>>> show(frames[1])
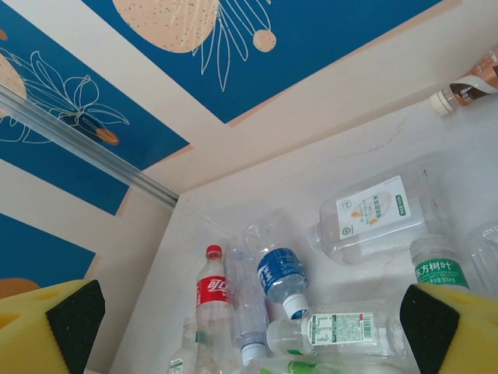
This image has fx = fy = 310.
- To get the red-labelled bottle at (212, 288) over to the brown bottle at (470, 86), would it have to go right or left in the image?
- Right.
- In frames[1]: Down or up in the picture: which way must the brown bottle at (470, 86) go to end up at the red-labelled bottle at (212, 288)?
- Down.
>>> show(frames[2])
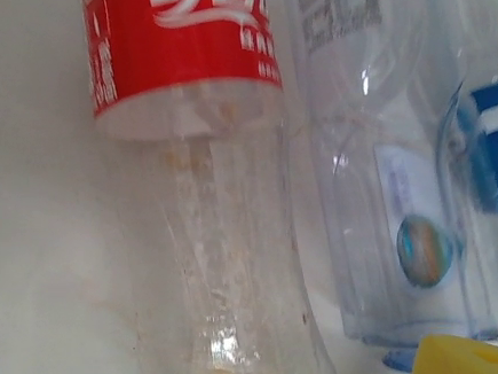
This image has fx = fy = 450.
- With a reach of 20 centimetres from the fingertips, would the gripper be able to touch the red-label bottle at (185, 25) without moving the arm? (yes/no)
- Yes.
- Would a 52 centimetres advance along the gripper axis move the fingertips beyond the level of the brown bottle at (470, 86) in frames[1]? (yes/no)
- Yes.
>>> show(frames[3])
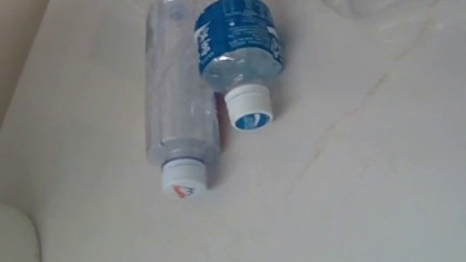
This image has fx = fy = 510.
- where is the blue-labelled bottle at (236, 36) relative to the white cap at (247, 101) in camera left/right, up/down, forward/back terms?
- Left: 0.7 centimetres, up: 4.4 centimetres, forward: 0.9 centimetres.
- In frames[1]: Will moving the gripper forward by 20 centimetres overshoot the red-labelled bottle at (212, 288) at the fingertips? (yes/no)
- No.
